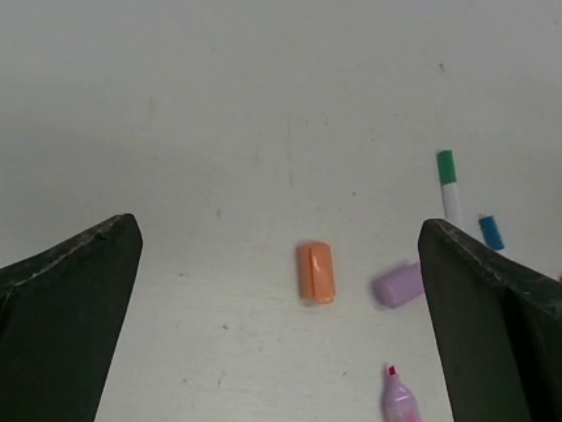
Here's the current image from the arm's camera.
| sideways move to the pink marker seen at (400, 402) | 8.1 cm to the right |
| the orange eraser seen at (315, 264) approach depth from fingertips | 10.5 cm |
| L/R offset from the gripper to the purple eraser seen at (400, 285) | 8.4 cm to the right |
| hand lateral shift for the orange eraser seen at (315, 264) | 1.9 cm to the right |
| tool tip to the pink marker seen at (400, 402) along axis | 2.4 cm |
